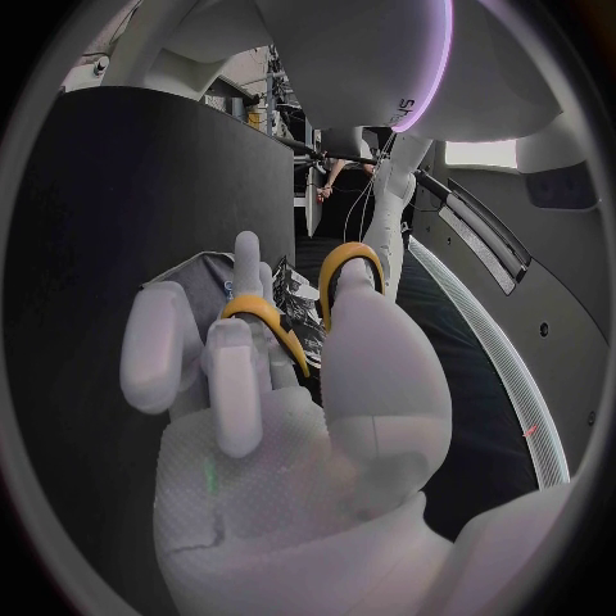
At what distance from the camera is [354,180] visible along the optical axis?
2.35m

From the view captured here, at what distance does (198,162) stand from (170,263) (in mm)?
139

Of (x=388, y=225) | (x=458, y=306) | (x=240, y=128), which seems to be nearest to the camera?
(x=240, y=128)

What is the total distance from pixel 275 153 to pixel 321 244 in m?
2.27

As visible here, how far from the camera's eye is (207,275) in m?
0.27

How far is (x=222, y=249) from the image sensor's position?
30.7 cm

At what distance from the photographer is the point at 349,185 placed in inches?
94.89

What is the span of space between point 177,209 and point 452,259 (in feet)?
7.70

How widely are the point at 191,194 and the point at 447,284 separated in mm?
2341

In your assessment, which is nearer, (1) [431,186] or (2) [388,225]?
(2) [388,225]

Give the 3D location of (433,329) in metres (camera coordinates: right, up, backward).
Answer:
(1.145, -0.153, -1.269)

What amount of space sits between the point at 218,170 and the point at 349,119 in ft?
0.77

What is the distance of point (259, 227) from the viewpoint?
1.461 ft

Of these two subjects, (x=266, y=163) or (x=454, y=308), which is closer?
(x=266, y=163)

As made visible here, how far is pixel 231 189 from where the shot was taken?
305 millimetres

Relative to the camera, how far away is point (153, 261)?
169mm

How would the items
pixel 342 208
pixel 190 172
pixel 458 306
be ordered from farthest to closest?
1. pixel 342 208
2. pixel 458 306
3. pixel 190 172

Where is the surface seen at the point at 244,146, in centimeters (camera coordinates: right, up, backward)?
(-13.4, 29.3, -31.5)

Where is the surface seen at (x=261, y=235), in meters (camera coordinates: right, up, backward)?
(-0.119, 0.163, -0.461)

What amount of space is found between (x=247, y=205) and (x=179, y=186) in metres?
0.19

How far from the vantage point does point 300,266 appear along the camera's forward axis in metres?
2.07

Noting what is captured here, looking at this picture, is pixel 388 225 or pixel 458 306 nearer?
pixel 388 225

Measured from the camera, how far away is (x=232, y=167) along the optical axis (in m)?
0.29
